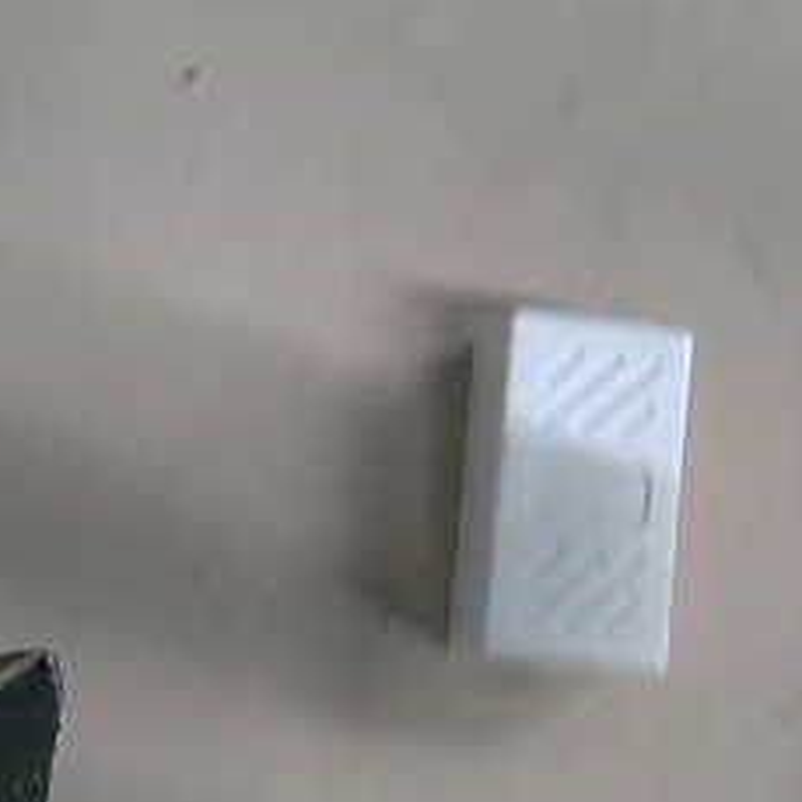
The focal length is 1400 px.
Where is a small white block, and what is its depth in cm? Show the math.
Location: (579, 393)
Endpoints: (557, 660), (586, 318)
Size in pixels = √((586 − 557)² + (660 − 318)²) = 343 px
True size ≈ 3.5 cm
Distance from the camera = focal length × true size ÷ size in pixels = 1400 × 3.5 ÷ 343 = 14.3 cm
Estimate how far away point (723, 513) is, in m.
0.153
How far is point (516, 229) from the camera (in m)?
0.152
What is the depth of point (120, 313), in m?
0.146
